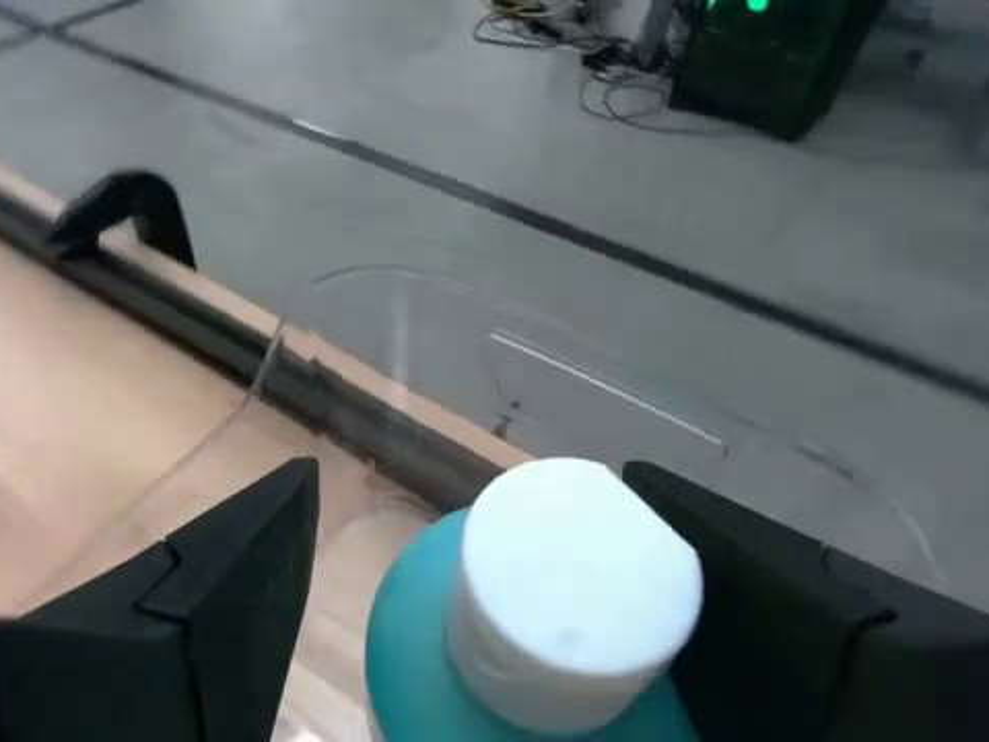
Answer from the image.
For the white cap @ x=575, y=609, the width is 25 mm.
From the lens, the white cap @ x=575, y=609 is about 69 mm away.
